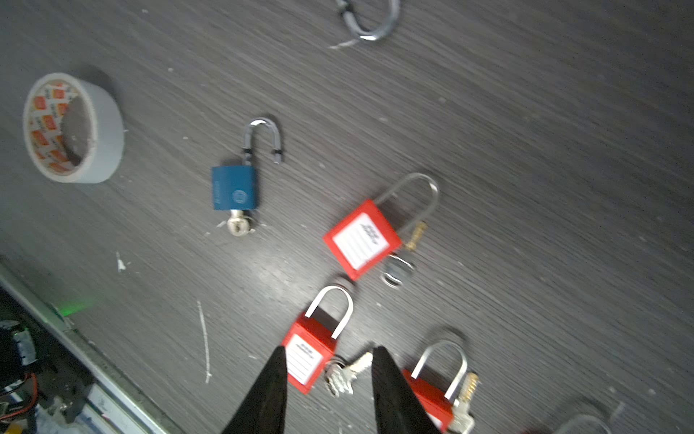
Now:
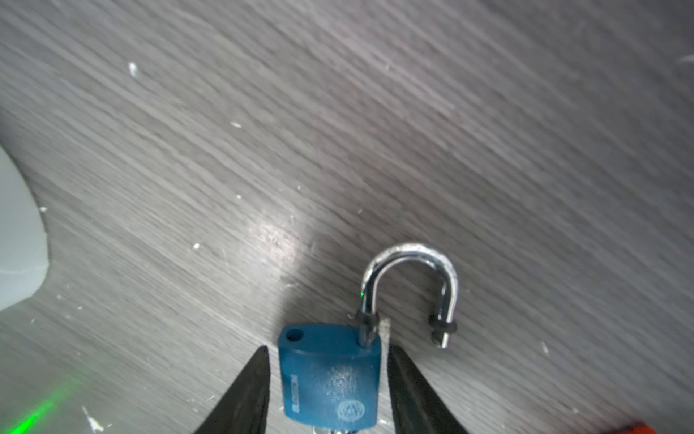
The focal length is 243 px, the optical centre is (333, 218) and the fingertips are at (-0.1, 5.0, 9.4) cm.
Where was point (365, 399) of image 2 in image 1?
[246, 190]
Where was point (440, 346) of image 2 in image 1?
[276, 162]
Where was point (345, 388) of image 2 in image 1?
[236, 181]
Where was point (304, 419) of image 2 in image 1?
[221, 206]
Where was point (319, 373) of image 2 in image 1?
[226, 175]
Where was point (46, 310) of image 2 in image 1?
[113, 185]
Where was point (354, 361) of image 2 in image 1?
[239, 167]
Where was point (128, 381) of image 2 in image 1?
[144, 224]
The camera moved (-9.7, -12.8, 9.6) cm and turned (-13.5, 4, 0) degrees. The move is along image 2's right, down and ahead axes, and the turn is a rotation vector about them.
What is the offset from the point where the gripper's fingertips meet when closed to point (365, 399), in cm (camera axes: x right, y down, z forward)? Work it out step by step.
Same point in image 1: (246, 190)
Lens distortion: small
Corrected for the turn = (246, 190) rotated by (13.5, -4, 0) degrees = (220, 127)
Parallax in y = 127 - 399 = -272 px
Pixels from centre = 127 - 218 = -91 px
Depth = (focal length * move down - pixels from centre * move ahead) / parallax = (243 * (-12.8) - (-91) * 9.6) / (-272) = (-3110.4 - (-873.6)) / (-272) = -2236.8 / (-272) = 8.2 cm
Right of the camera: about 1.1 cm
Down from the camera: about 5.7 cm
Offset = (right, down, depth) - fingertips = (1.1, 5.7, 8.2) - (-0.1, 5.0, 9.4) = (1.2, 0.7, -1.2) cm
Between the fingers? yes
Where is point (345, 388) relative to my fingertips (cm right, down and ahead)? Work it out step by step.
Same point in image 1: (236, 181)
Lens distortion: small
Corrected for the turn = (236, 181) rotated by (13.5, -4, 0) degrees = (208, 117)
Parallax in y = 117 - 388 = -271 px
Pixels from centre = 117 - 218 = -101 px
Depth = (focal length * move down - pixels from centre * move ahead) / parallax = (243 * (-12.8) - (-101) * 9.6) / (-271) = (-3110.4 - (-969.6)) / (-271) = -2140.8 / (-271) = 7.9 cm
Right of the camera: about 0.4 cm
Down from the camera: about 5.2 cm
Offset = (right, down, depth) - fingertips = (0.4, 5.2, 7.9) - (-0.1, 5.0, 9.4) = (0.5, 0.2, -1.5) cm
Between the fingers? yes
